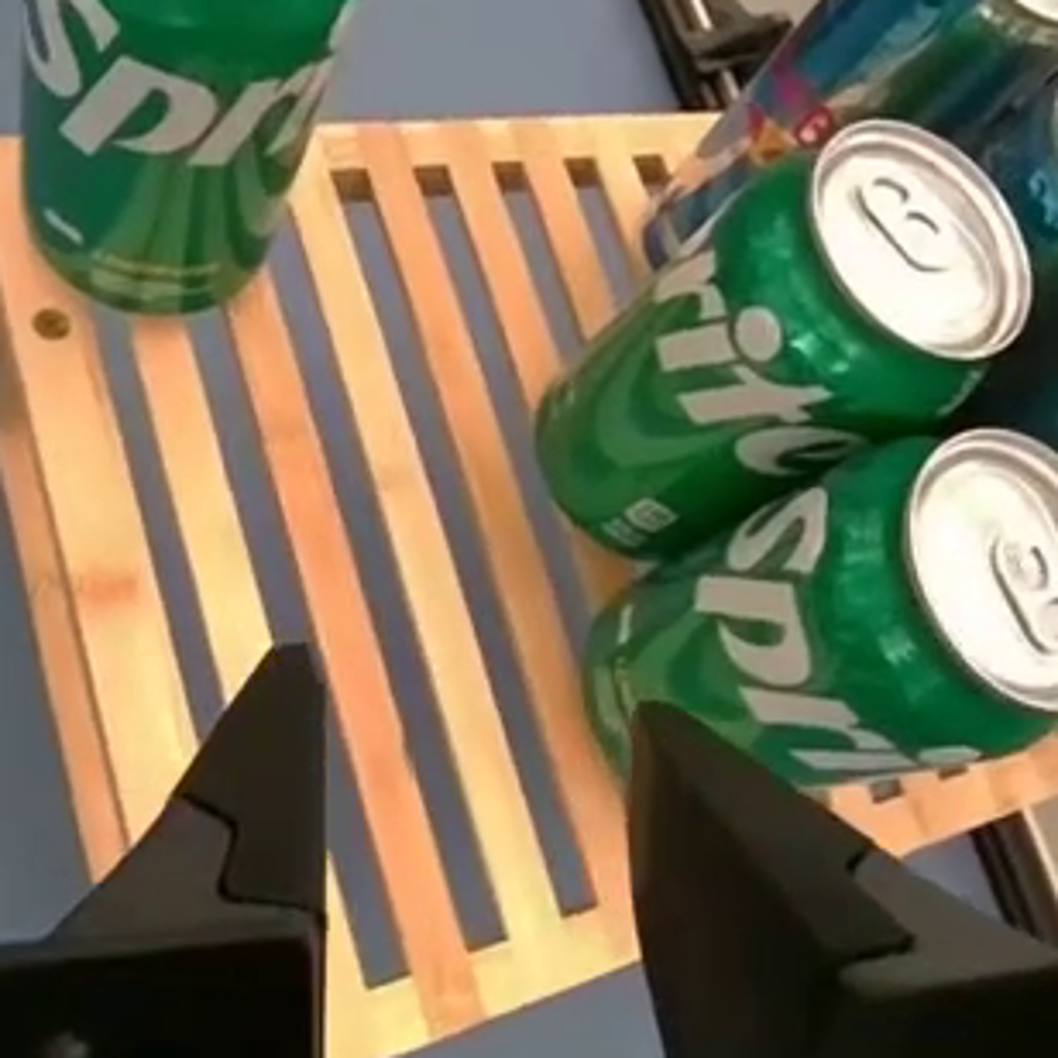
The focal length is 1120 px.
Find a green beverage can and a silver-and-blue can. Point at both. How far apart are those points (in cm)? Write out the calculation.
Green beverage can: pixel (881, 633), depth ≈ 19.9 cm
Silver-and-blue can: pixel (949, 22), depth ≈ 24.6 cm
Gap in the image plane ≈ 13.8 cm
Depth gap = 24.6 − 19.9 = 4.7 cm
Total distance = √(gap in the image plane² + depth gap²) = √(13.8² + 4.7²) = 14.6 cm
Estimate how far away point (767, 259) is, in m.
0.220
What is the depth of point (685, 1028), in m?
0.089
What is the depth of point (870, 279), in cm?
21.3
